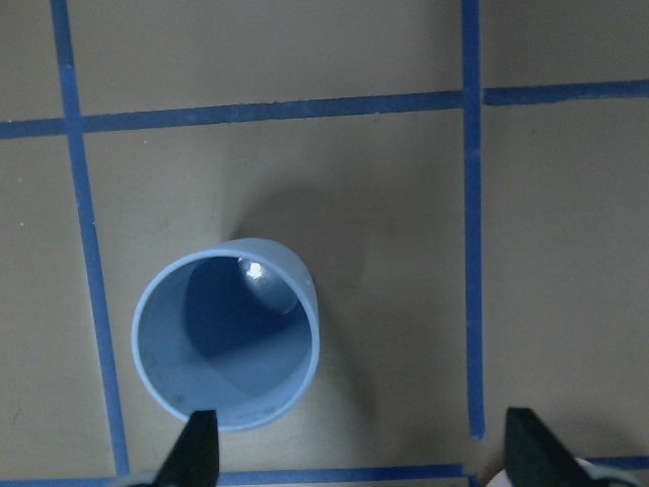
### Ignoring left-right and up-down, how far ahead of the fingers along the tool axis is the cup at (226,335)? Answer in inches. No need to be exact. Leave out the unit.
4

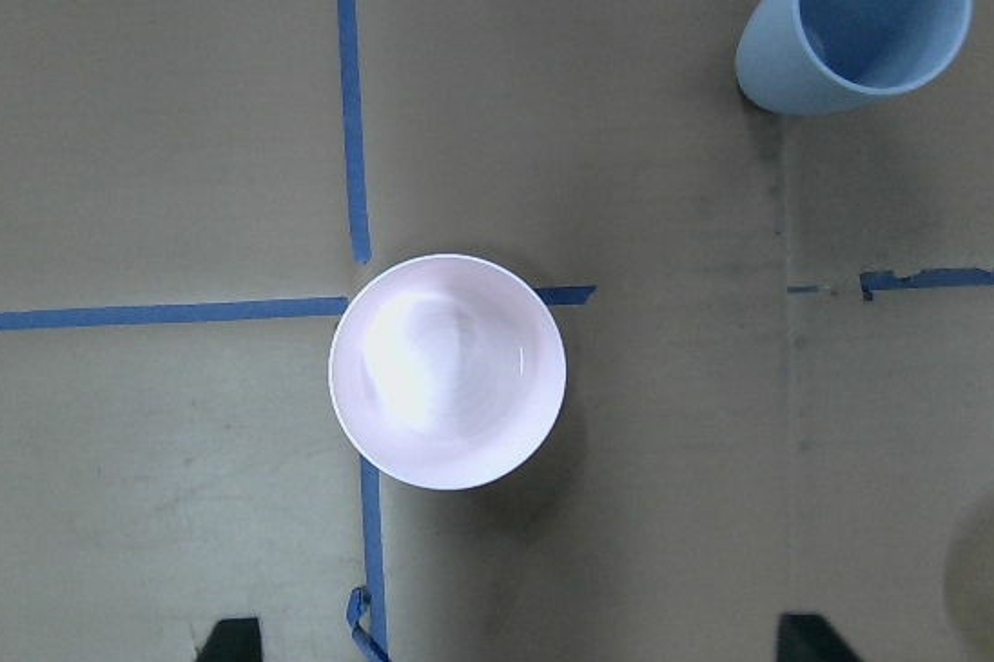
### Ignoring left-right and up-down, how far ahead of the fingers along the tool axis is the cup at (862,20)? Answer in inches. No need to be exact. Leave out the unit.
11

